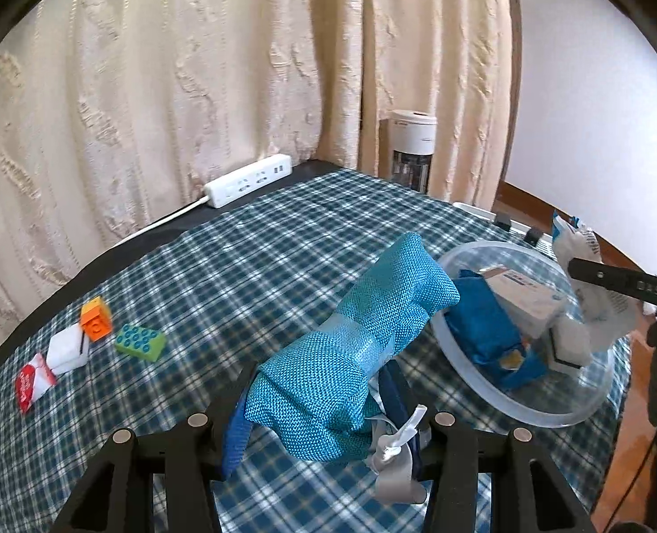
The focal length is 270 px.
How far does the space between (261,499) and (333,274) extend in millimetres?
228

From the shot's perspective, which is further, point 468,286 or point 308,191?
point 308,191

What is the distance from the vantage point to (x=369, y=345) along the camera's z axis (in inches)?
3.86

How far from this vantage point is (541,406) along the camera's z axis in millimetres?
160

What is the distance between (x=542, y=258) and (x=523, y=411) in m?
0.217

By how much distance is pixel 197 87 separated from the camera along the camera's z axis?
34.3 centimetres

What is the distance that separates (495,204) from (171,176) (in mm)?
2507

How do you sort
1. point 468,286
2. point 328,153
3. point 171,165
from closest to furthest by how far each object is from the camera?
1. point 468,286
2. point 171,165
3. point 328,153

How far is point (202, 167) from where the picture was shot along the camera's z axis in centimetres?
43.4

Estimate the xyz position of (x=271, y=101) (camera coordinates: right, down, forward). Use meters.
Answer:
(-0.102, -0.309, 0.435)

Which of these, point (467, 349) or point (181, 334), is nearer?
point (467, 349)

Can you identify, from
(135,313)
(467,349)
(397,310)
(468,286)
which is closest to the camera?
(397,310)

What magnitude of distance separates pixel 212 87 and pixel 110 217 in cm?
27.2

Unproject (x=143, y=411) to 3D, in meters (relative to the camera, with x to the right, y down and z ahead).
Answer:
(-0.163, 0.122, 0.174)

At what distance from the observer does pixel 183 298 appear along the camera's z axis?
0.281 meters

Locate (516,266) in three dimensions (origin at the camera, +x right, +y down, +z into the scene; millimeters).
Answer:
(242, -7, 295)

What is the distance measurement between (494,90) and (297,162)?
998mm

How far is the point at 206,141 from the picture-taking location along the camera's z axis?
411 millimetres

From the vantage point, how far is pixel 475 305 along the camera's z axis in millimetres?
199

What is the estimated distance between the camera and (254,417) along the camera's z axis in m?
0.084

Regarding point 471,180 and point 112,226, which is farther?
point 471,180

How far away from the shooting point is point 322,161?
0.603m

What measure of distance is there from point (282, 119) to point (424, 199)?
30.9cm
